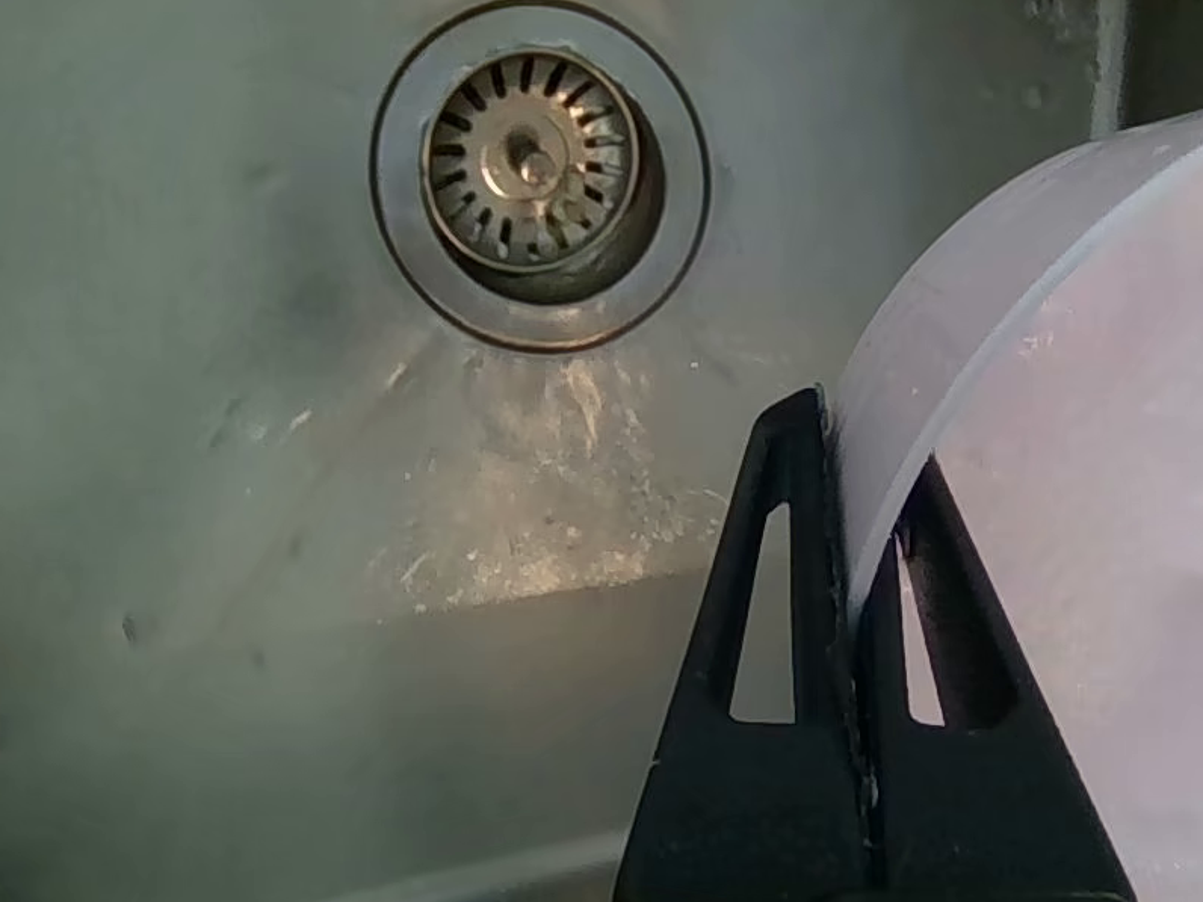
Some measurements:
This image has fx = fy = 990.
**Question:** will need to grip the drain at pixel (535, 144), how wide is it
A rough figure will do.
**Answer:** about 11 cm

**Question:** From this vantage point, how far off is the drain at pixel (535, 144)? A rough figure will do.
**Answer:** about 33 cm

